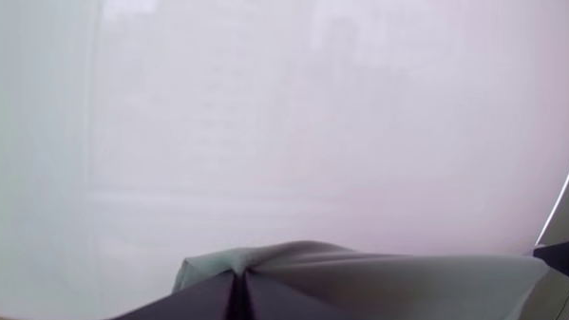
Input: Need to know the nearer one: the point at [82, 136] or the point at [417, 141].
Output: the point at [82, 136]
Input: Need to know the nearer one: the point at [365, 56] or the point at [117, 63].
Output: the point at [117, 63]
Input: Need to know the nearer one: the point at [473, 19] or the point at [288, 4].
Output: the point at [288, 4]
